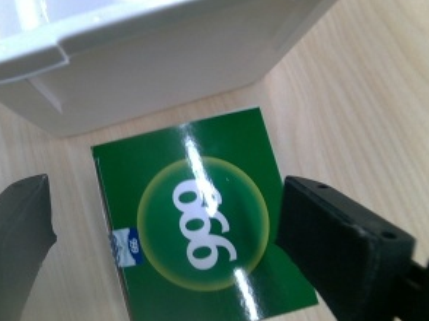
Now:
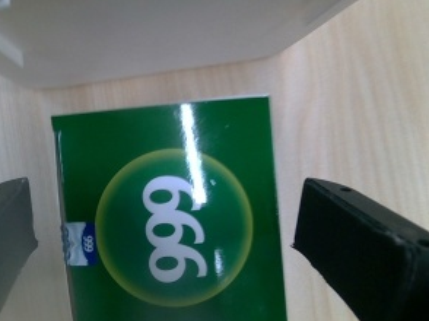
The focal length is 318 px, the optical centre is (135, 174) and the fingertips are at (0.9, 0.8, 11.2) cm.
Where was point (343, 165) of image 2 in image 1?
[339, 164]
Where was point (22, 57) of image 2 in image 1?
[61, 108]
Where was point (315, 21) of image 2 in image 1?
[283, 47]
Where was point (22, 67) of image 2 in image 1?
[62, 115]
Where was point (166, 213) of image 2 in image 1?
[195, 210]
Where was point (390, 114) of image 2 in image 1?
[368, 114]
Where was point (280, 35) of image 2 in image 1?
[258, 63]
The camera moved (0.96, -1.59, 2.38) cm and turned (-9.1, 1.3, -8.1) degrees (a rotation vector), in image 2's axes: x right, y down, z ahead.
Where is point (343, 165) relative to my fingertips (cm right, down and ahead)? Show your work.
In image 1: (339, 164)
Lens distortion: small
Corrected for the turn = (339, 164) rotated by (9.1, -1.3, 8.1) degrees = (334, 142)
Disparity in y = 142 - 165 = -23 px
Pixels from centre = 142 - 174 = -32 px
Depth = (focal length * move down - pixels from centre * move ahead) / disparity = (318 * (-1.59) - (-32) * 2.38) / (-23) = (-505.62 - (-76.16)) / (-23) = -429.46 / (-23) = 18.7 cm
Right of the camera ≈ 12.4 cm
Down from the camera ≈ -0.5 cm
From the fingertips = (right, down, depth) - fingertips = (12.4, -0.5, 18.7) - (0.9, 0.8, 11.2) = (11.5, -1.3, 7.5) cm
Between the fingers? no
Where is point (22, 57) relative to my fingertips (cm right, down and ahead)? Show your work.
In image 1: (61, 108)
Lens distortion: small
Corrected for the turn = (61, 108) rotated by (9.1, -1.3, 8.1) degrees = (64, 42)
Disparity in x = 64 - 22 = 42 px
Pixels from centre = 64 - 135 = -71 px
Depth = (focal length * move right - pixels from centre * move ahead) / disparity = (318 * 0.96 - (-71) * 2.38) / 42 = (305.28 - (-168.98)) / 42 = 474.26 / 42 = 11.3 cm
Right of the camera = (x - centre x) * depth / focal length = (22 - 135) * 11.3 / 318 = -4.0 cm
Down from the camera = (y - centre y) * depth / focal length = (57 - 174) * 11.3 / 318 = -4.2 cm
From the fingertips = (right, down, depth) - fingertips = (-4.0, -4.2, 11.3) - (0.9, 0.8, 11.2) = (-4.9, -5.0, 0.1) cm
Between the fingers? no
